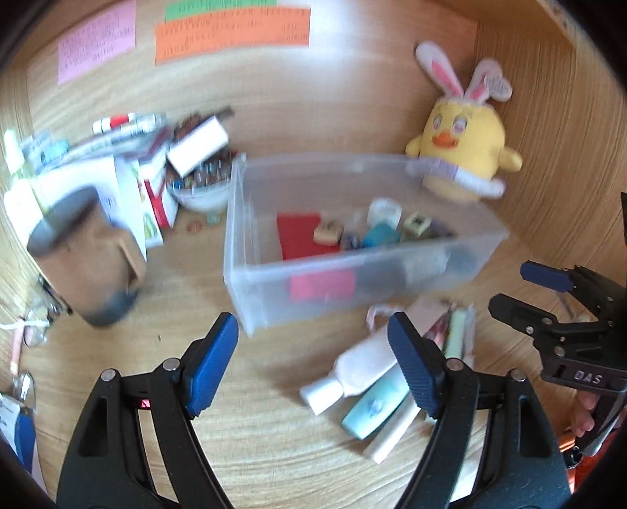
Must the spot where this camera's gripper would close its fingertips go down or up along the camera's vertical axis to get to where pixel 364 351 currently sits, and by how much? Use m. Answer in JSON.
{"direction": "down", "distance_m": 0.038}

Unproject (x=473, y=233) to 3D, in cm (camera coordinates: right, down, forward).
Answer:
(18.3, -2.2, 23.0)

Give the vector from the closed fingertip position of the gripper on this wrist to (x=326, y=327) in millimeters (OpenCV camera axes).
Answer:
(11, 28, 66)

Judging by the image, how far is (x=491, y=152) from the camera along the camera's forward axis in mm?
252

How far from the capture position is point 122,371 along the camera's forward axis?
5.62 inches

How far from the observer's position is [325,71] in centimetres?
27.2

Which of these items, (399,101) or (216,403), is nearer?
(216,403)

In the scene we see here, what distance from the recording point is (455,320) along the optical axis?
187mm

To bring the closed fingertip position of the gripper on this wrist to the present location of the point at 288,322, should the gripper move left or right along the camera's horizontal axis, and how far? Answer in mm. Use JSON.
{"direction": "left", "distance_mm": 21}

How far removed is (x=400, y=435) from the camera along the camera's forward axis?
12.2 cm

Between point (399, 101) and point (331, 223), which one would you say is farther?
point (399, 101)

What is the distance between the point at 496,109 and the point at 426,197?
0.238m

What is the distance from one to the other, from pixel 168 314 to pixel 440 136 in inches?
16.39

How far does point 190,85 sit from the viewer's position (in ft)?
0.763

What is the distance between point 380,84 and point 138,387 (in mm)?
432

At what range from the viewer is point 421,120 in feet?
1.181

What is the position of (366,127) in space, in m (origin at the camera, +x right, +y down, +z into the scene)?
(0.088, -0.209, 0.353)

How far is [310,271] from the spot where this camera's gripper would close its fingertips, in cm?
2.9

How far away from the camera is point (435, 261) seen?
0.593 ft

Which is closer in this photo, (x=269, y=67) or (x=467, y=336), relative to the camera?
(x=467, y=336)

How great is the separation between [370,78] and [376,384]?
0.393 m

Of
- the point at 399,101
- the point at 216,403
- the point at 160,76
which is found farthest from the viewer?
the point at 399,101

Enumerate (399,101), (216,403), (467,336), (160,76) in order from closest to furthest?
(216,403)
(467,336)
(160,76)
(399,101)

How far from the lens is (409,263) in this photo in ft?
0.563

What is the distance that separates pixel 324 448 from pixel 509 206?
1.451 feet

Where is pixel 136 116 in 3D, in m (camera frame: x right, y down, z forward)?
(-0.244, -0.190, 0.224)

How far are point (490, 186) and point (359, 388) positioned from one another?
0.993 ft
